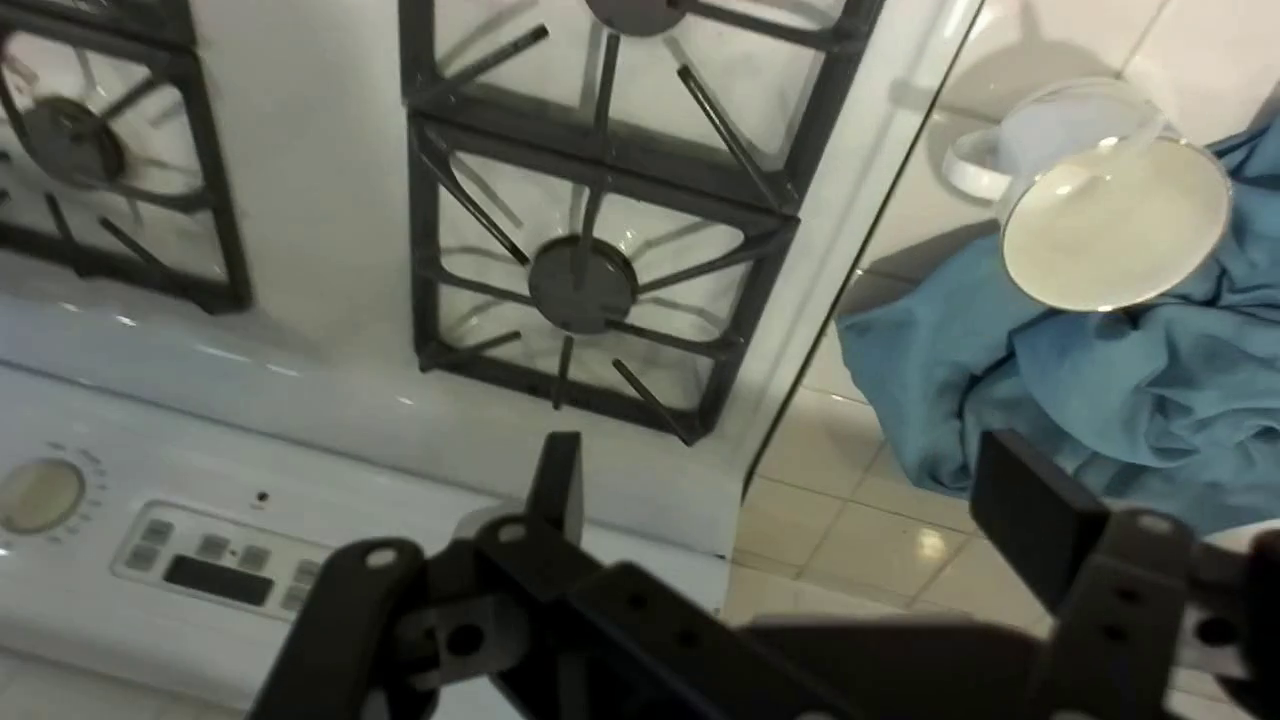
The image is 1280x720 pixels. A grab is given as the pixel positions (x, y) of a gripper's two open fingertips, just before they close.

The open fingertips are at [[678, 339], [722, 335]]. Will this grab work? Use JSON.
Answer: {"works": false, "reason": "slips"}

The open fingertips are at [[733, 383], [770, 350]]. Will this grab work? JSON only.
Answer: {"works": false, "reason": "misses"}

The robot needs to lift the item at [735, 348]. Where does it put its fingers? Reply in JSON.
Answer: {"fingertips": [[690, 360], [721, 313]]}

